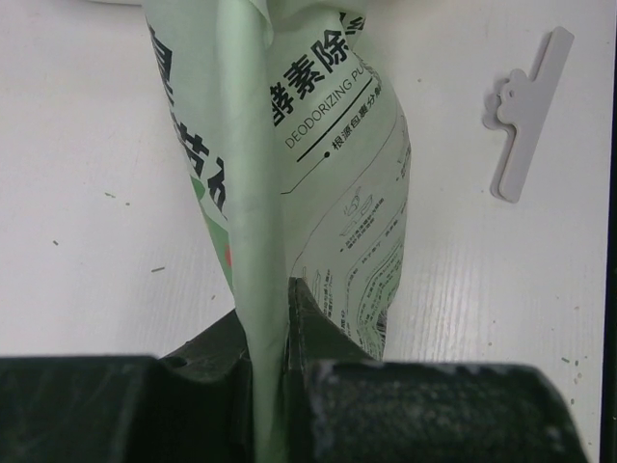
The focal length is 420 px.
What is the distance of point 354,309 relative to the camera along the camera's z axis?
23.1cm

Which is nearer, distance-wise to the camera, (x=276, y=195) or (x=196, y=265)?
(x=276, y=195)

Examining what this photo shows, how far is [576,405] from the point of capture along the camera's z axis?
0.305 meters

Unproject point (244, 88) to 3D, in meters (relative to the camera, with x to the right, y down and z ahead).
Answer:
(-0.014, -0.031, 0.092)

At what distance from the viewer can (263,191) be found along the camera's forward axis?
3.61 inches

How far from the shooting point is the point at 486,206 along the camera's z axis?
331 mm

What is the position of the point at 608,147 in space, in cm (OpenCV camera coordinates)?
(23.8, -6.7, 33.4)

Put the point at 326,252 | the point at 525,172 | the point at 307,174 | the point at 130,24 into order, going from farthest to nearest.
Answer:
the point at 130,24, the point at 525,172, the point at 326,252, the point at 307,174

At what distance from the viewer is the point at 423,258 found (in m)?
0.328

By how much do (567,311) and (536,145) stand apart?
130 mm

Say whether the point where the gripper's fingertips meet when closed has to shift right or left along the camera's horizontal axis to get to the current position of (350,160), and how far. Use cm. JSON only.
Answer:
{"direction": "right", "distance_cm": 2.6}

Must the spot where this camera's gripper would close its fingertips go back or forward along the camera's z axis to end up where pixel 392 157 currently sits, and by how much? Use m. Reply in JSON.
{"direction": "forward", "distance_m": 0.069}

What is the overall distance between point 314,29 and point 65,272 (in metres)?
0.300

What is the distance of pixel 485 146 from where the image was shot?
33.9cm

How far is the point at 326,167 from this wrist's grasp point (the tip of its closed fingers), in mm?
53

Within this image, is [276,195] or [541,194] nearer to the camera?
[276,195]

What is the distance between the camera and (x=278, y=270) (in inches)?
3.92

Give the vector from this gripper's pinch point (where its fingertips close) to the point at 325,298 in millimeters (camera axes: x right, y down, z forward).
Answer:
(16, 13, 49)

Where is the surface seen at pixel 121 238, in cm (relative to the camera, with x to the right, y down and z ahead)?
(-15.5, 0.6, 34.4)

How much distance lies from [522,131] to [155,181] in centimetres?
29.9

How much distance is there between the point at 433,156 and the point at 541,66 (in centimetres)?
11.3

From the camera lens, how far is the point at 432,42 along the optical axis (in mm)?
356

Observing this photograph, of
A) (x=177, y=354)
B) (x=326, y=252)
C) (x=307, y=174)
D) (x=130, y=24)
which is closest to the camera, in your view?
(x=177, y=354)

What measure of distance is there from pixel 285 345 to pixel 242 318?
0.039ft

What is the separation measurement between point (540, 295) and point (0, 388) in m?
0.352

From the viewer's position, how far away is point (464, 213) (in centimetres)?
33.2
